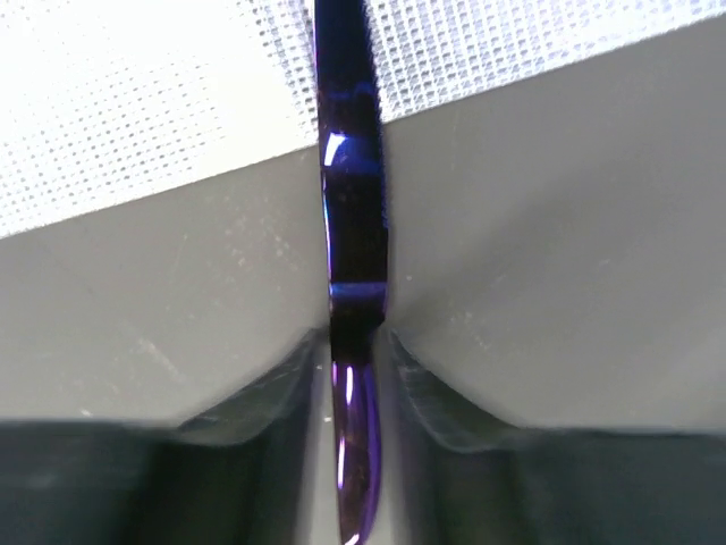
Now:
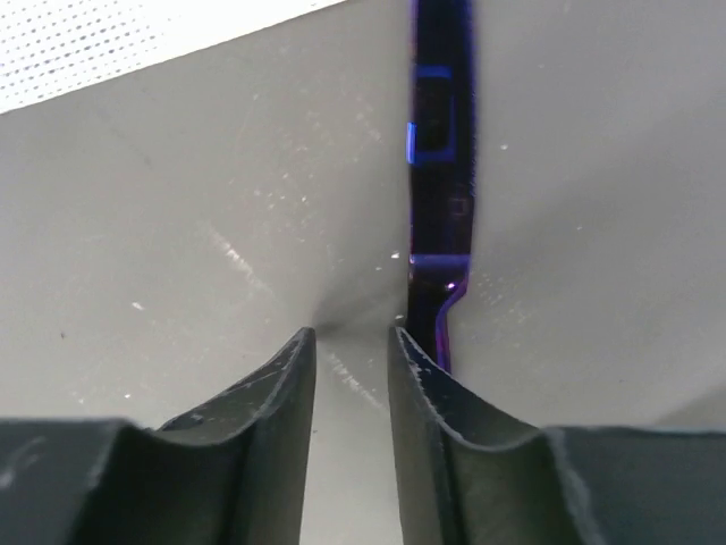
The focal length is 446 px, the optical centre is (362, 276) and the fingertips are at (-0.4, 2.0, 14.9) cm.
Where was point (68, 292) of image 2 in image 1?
[20, 402]
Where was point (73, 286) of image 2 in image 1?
[24, 397]
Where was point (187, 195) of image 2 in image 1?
[128, 319]
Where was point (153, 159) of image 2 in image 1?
[96, 290]
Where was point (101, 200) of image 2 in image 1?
[49, 324]
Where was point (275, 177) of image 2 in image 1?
[206, 304]
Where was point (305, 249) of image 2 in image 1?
[239, 364]
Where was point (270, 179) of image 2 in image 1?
[201, 305]
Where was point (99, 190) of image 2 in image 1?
[47, 316]
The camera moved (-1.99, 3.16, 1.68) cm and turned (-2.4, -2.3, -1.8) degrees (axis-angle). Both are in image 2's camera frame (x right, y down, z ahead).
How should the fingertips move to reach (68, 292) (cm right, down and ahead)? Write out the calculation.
In image 1: (20, 402)
Lens distortion: small
Without the rotation = (20, 402) rotated by (2.4, 2.3, 1.8) degrees = (48, 369)
Disparity in y = 369 - 292 = 77 px
Pixels from centre = 369 - 276 = 93 px
Depth = (focal length * move down - pixels from centre * move ahead) / disparity = (446 * 3.16 - 93 * 1.68) / 77 = (1409.36 - 156.24) / 77 = 1253.12 / 77 = 16.3 cm
Right of the camera = (x - centre x) * depth / focal length = (68 - 362) * 16.3 / 446 = -10.7 cm
Down from the camera = (y - centre y) * depth / focal length = (292 - 276) * 16.3 / 446 = 0.6 cm
Offset = (right, down, depth) - fingertips = (-10.7, 0.6, 16.3) - (-0.4, 2.0, 14.9) = (-10.3, -1.4, 1.4) cm
Between the fingers? no
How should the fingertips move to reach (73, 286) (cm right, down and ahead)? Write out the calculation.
In image 1: (24, 397)
Lens distortion: small
Without the rotation = (24, 397) rotated by (2.4, 2.3, 1.8) degrees = (51, 364)
Disparity in y = 364 - 286 = 78 px
Pixels from centre = 364 - 276 = 88 px
Depth = (focal length * move down - pixels from centre * move ahead) / disparity = (446 * 3.16 - 88 * 1.68) / 78 = (1409.36 - 147.84) / 78 = 1261.52 / 78 = 16.2 cm
Right of the camera: about -10.7 cm
Down from the camera: about 0.4 cm
Offset = (right, down, depth) - fingertips = (-10.7, 0.4, 16.2) - (-0.4, 2.0, 14.9) = (-10.3, -1.6, 1.3) cm
Between the fingers? no
